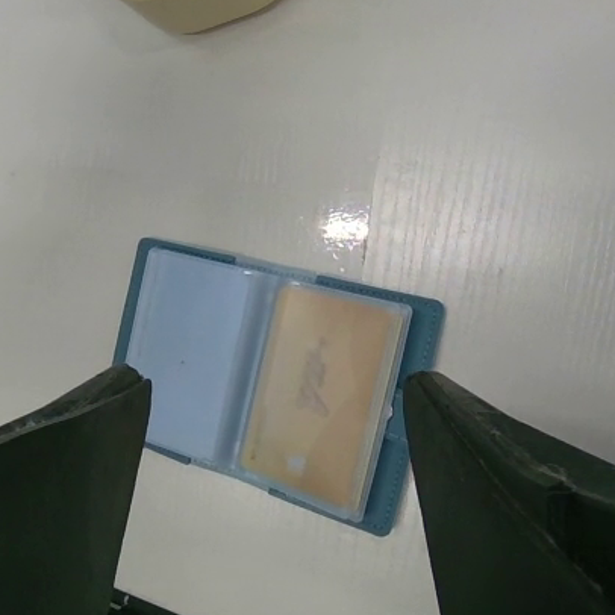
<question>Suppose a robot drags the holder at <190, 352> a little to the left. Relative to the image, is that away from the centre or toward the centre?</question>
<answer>away from the centre</answer>
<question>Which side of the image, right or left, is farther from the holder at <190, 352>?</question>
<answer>right</answer>
